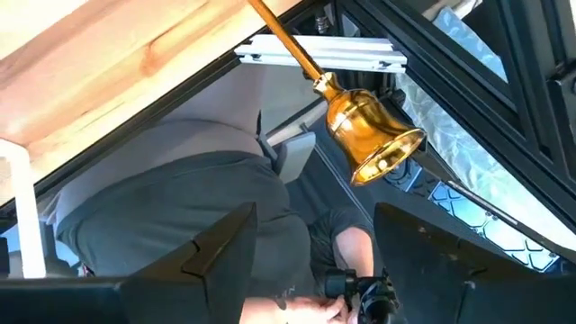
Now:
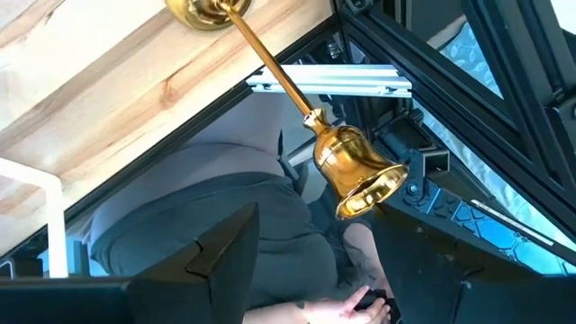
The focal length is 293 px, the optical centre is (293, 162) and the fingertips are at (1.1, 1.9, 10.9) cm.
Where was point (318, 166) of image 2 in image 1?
[331, 133]
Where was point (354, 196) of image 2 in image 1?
[368, 162]
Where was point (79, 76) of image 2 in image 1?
[50, 31]
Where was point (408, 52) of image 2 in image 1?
[406, 26]
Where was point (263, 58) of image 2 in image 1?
[266, 19]
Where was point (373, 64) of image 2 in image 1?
[366, 37]
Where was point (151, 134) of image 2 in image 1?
[130, 104]
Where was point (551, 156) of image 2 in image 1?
[544, 129]
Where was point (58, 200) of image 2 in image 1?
[26, 172]
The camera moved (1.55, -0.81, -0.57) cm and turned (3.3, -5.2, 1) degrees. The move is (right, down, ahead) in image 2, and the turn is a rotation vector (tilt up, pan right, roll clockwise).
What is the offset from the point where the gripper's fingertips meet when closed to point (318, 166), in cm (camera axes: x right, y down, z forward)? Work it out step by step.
In image 1: (331, 133)
Lens distortion: small
Without the rotation = (331, 133) rotated by (-3.3, 5.2, -1) degrees = (358, 149)
Shift in x = 358 - 318 = 40 px
Pixels from centre = 358 - 293 = 65 px
Depth = (focal length × move right - pixels from centre × move ahead) / shift = (293 × 1.55 - 65 × (-0.57)) / 40 = (454.15 - (-37.05)) / 40 = 491.2 / 40 = 12.3 cm
Right of the camera = (x - centre x) × depth / focal length = (318 - 293) × 12.3 / 293 = 1.0 cm
Down from the camera = (y - centre y) × depth / focal length = (166 - 162) × 12.3 / 293 = 0.2 cm
Offset = (right, down, depth) - fingertips = (1.0, 0.2, 12.3) - (1.1, 1.9, 10.9) = (-0.1, -1.7, 1.4) cm
Would the fingertips close on that exact spot? no
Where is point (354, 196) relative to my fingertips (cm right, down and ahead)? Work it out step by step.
In image 1: (368, 162)
Lens distortion: small
Without the rotation = (368, 162) rotated by (-3.3, 5.2, -1) degrees = (397, 178)
Shift in x = 397 - 354 = 43 px
Pixels from centre = 397 - 293 = 104 px
Depth = (focal length × move right - pixels from centre × move ahead) / shift = (293 × 1.55 - 104 × (-0.57)) / 43 = (454.15 - (-59.28)) / 43 = 513.43 / 43 = 11.9 cm
Right of the camera = (x - centre x) × depth / focal length = (354 - 293) × 11.9 / 293 = 2.5 cm
Down from the camera = (y - centre y) × depth / focal length = (196 - 162) × 11.9 / 293 = 1.4 cm
Offset = (right, down, depth) - fingertips = (2.5, 1.4, 11.9) - (1.1, 1.9, 10.9) = (1.4, -0.5, 1.0) cm
Would the fingertips close on that exact spot? maybe
